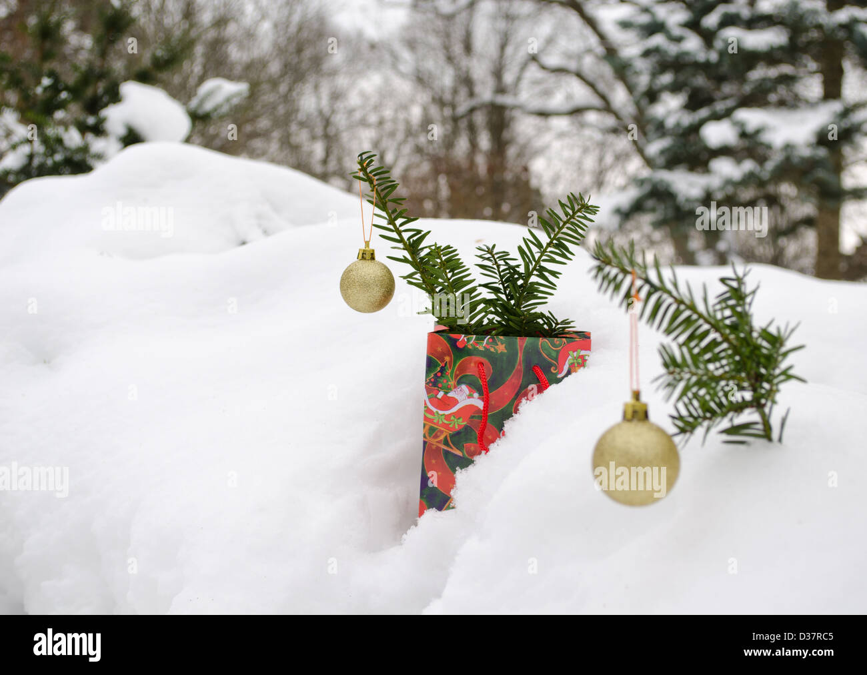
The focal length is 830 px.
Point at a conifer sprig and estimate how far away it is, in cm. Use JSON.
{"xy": [705, 346], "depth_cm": 42.8}
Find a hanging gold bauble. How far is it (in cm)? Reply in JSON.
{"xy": [635, 458], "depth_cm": 39.3}
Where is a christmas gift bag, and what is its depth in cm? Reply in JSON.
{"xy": [481, 397], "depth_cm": 51.2}
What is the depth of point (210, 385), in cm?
63.9
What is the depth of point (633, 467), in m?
0.394
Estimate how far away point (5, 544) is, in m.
0.581
